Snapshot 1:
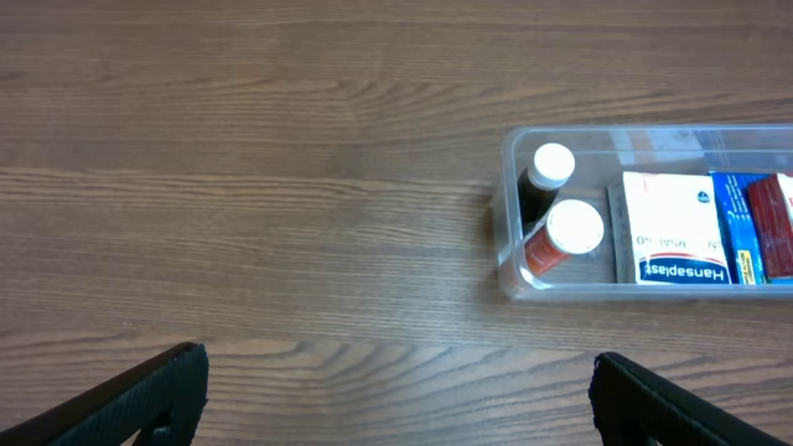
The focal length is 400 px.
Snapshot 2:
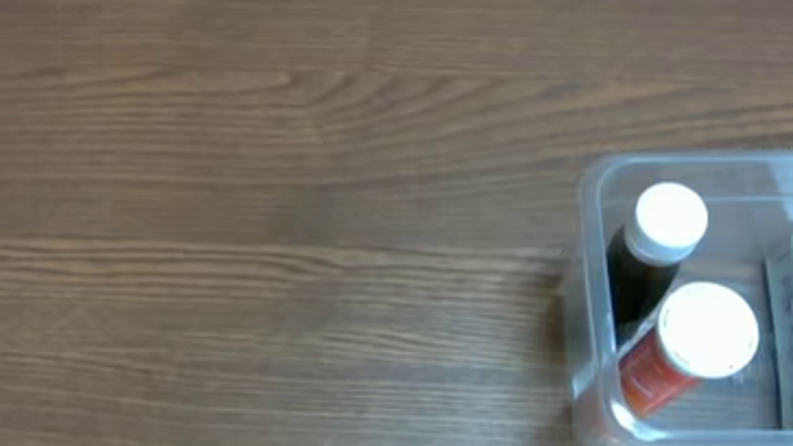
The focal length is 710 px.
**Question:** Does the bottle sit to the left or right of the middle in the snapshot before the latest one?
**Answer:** right

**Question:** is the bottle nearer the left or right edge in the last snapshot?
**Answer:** right

